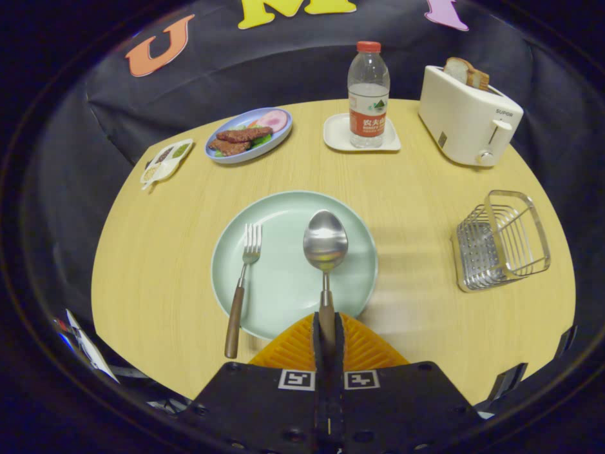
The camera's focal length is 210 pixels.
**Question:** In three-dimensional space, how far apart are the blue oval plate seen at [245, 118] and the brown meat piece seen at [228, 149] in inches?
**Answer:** Somewhere around 6.1 in.

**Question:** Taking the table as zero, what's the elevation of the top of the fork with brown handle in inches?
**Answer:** Its top is 2.0 in up.

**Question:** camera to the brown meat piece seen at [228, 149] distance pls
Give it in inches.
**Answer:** I'd say 13.8 in.

